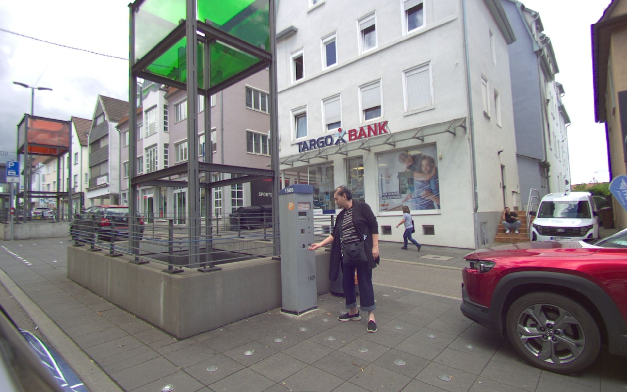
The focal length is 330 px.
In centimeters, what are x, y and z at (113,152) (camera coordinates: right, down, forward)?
(-2065, -436, 3450)

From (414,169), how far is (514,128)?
9445 millimetres

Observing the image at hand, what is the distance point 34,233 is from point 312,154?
41.8 ft

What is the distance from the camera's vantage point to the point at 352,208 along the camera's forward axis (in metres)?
4.01

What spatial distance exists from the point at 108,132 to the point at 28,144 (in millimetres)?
21779

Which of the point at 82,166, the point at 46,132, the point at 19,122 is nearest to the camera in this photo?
the point at 19,122

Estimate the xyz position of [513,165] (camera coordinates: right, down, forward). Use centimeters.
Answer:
(1049, -149, 1668)

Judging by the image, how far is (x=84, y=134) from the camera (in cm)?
4324

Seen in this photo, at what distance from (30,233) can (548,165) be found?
87.0ft

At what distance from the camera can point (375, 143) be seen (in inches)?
521

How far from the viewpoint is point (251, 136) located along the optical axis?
973 inches

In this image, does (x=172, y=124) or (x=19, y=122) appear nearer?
(x=19, y=122)

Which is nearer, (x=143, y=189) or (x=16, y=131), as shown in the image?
(x=16, y=131)

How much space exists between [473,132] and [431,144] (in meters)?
1.46

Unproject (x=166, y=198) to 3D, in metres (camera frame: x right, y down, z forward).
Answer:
(-11.20, 0.29, 25.57)

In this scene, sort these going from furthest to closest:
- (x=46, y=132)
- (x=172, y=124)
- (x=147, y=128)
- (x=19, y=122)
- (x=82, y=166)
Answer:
(x=82, y=166) > (x=147, y=128) > (x=172, y=124) > (x=46, y=132) > (x=19, y=122)

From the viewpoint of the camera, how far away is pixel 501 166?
1435 centimetres

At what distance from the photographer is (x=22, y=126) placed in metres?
16.0

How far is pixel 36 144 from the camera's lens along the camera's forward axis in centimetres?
1534

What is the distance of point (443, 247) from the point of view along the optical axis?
1143 centimetres

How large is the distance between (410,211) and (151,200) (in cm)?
2684

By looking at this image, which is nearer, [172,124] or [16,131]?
[16,131]

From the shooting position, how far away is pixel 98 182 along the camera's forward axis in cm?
3628
